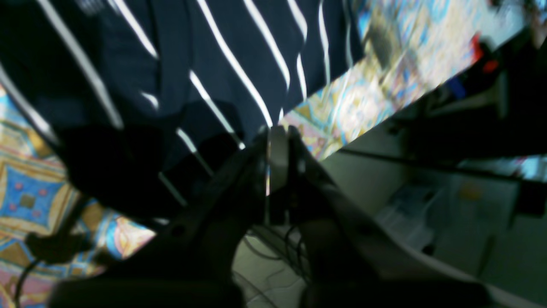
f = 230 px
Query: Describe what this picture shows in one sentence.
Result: A dark piece of cloth with pale stripes lies on a colourful patterned surface, with a blurry dark gripper in front and a dim, out-of-focus area to the right.
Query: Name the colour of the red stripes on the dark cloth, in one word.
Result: White
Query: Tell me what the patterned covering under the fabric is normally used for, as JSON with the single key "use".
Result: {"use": "covering and protecting a table or similar surface"}
Query: distance the point at (206, 63) and the spot at (204, 101)
I need it in centimetres. Tell me briefly.
Result: Somewhere around 2.6 cm.
